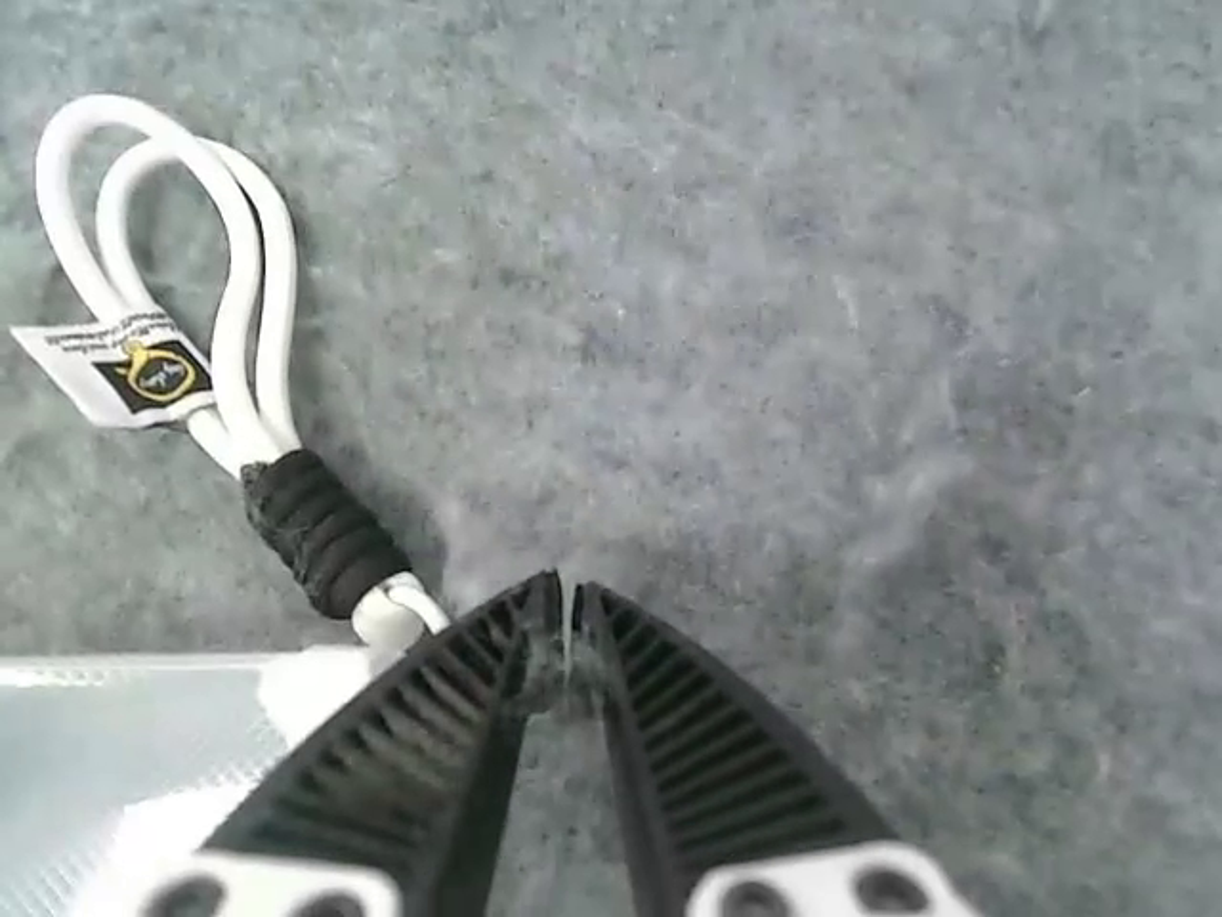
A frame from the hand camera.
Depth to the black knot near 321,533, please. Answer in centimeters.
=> About 15 cm
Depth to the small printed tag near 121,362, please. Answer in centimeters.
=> About 17 cm
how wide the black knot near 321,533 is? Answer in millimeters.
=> About 16 mm
